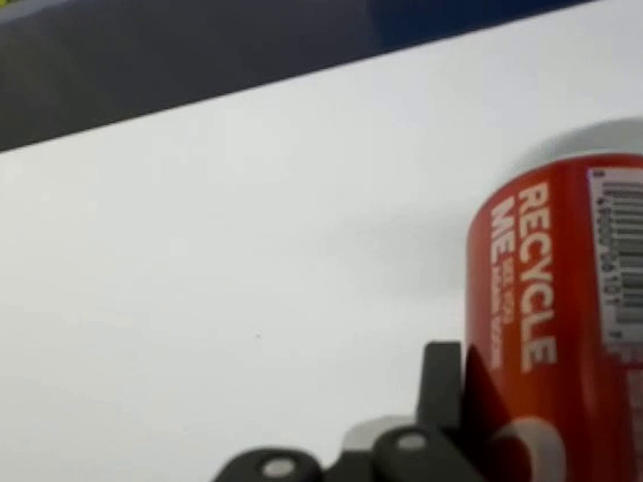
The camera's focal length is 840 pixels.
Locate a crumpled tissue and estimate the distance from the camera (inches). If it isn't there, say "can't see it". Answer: can't see it
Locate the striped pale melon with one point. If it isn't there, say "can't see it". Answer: can't see it
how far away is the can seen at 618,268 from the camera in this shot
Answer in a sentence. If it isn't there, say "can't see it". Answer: Measured from the camera, the can seen at 618,268 is 5.6 in away.
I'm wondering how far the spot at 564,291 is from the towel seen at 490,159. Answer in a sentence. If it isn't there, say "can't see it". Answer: can't see it
